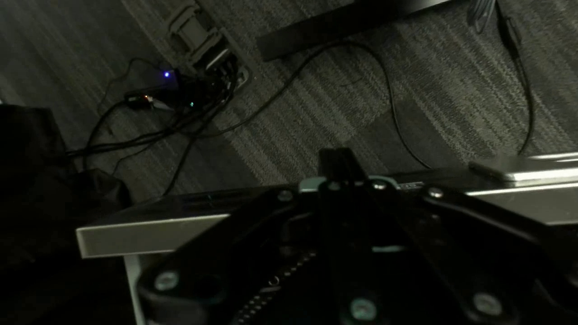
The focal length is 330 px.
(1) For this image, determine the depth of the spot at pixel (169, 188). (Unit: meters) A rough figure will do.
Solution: The spot at pixel (169, 188) appears at a camera distance of 1.24 m.
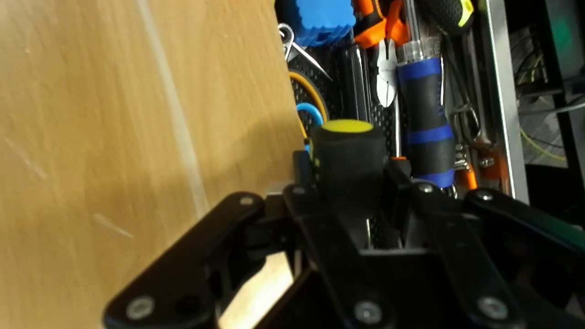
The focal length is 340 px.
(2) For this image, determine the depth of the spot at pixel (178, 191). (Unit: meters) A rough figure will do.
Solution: The spot at pixel (178, 191) appears at a camera distance of 0.15 m.
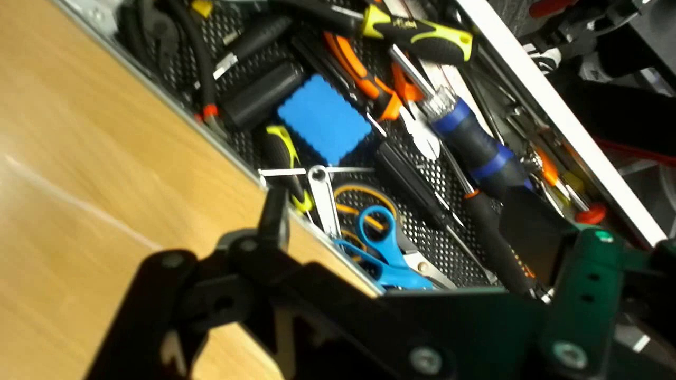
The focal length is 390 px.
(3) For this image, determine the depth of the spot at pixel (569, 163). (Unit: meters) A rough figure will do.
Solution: The spot at pixel (569, 163) appears at a camera distance of 0.40 m.
